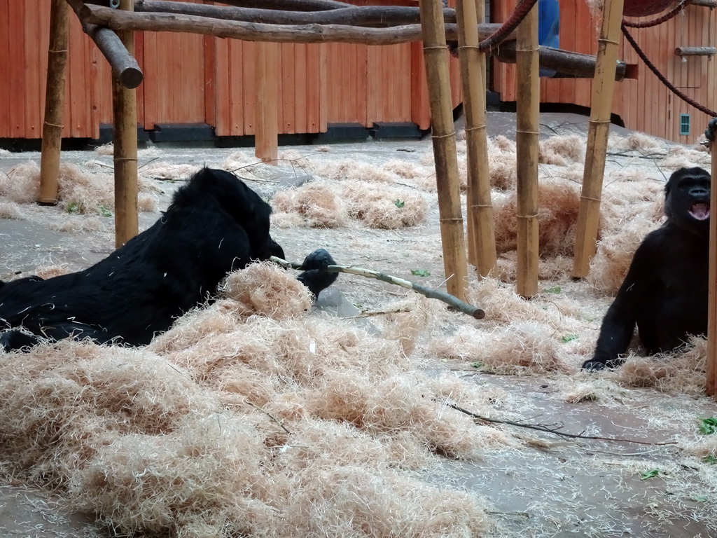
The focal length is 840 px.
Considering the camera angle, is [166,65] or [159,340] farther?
[166,65]

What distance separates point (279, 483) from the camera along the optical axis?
2.81m

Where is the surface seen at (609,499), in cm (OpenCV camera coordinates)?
(91, 84, 306)

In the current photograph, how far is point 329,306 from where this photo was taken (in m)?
5.69

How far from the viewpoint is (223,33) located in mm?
5887

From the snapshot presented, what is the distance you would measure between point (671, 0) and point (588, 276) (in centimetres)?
315

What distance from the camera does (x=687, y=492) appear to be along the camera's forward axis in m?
3.14

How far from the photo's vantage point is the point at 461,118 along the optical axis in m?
16.4

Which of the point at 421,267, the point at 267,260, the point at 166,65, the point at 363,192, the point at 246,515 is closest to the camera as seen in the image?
the point at 246,515

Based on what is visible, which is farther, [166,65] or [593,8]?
[166,65]

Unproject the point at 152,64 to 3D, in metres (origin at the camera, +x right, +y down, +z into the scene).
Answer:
(-3.30, -3.28, 13.54)

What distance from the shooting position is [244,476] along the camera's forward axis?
2.74 m

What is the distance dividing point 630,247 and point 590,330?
1.39 metres

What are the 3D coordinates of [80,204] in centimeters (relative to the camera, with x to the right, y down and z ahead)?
(-257, -60, 780)

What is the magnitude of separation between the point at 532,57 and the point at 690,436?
132 inches

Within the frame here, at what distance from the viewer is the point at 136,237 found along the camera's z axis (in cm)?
480

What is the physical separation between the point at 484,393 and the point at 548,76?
6104 mm

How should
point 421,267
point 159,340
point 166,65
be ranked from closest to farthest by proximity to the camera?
1. point 159,340
2. point 421,267
3. point 166,65

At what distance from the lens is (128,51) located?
17.7ft

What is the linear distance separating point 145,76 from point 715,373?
11.3 m

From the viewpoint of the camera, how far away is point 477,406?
12.8ft

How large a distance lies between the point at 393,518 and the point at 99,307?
86.6 inches
